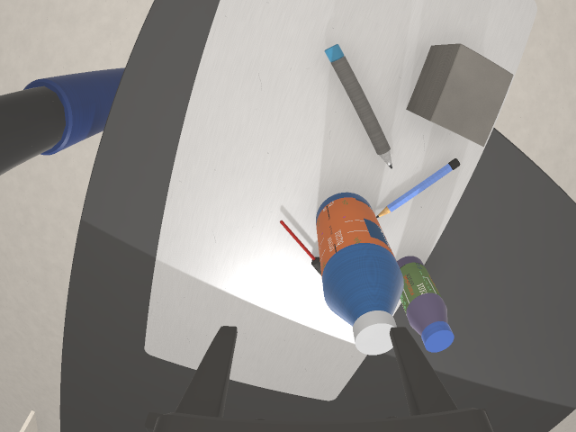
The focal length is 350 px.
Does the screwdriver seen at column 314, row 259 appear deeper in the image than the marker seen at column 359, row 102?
Yes
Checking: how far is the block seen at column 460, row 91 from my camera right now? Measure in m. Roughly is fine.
About 0.26 meters.
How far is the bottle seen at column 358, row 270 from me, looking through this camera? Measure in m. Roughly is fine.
It's 0.25 meters away.
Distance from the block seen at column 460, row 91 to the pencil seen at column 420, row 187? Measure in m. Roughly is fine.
approx 0.13 meters
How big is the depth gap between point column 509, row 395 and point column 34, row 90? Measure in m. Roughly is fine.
0.26 meters more distance.
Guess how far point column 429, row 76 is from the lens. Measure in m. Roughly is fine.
Looks like 0.29 meters.
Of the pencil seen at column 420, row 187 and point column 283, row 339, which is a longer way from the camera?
Point column 283, row 339 lies farther out.
